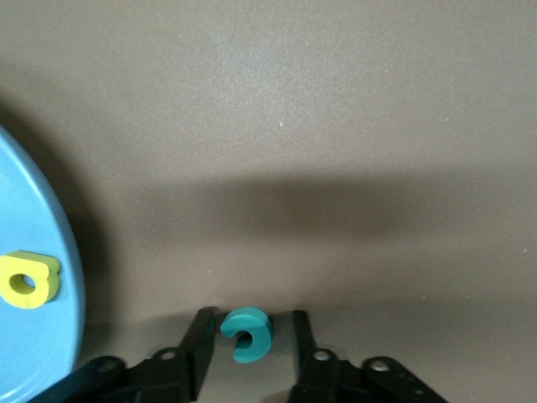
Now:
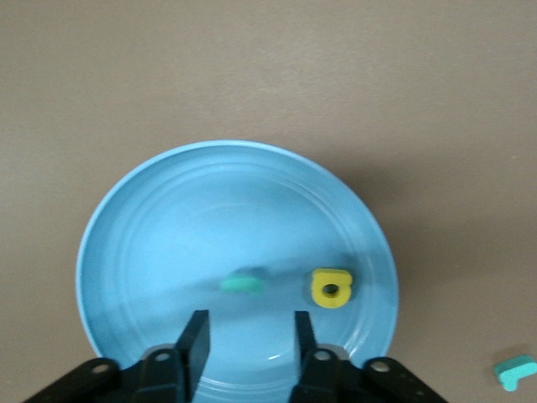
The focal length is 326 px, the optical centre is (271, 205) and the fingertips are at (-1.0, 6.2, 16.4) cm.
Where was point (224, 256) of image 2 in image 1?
out of view
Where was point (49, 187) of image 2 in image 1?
out of view
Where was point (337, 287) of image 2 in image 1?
[32, 279]
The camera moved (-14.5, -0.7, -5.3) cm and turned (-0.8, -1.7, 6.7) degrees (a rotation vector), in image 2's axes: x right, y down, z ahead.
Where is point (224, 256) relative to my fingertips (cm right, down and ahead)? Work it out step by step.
Same point in image 1: out of view, so can't triangulate
Depth ≈ 21.5 cm
Right of the camera = (x - centre x) * depth / focal length = (224 - 271) * 21.5 / 326 = -3.1 cm
Down from the camera = (y - centre y) * depth / focal length = (256 - 205) * 21.5 / 326 = 3.4 cm
From the fingertips = (right, down, depth) - fingertips = (-3.1, 3.4, 21.5) - (-1.0, 6.2, 16.4) = (-2.1, -2.8, 5.1) cm
Between the fingers? no
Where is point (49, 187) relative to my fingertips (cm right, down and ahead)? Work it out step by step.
Same point in image 1: out of view, so can't triangulate
Depth ≈ 21.9 cm
Right of the camera ≈ -15.1 cm
Down from the camera ≈ -1.2 cm
From the fingertips = (right, down, depth) - fingertips = (-15.1, -1.2, 21.9) - (-1.0, 6.2, 16.4) = (-14.1, -7.4, 5.5) cm
Between the fingers? no
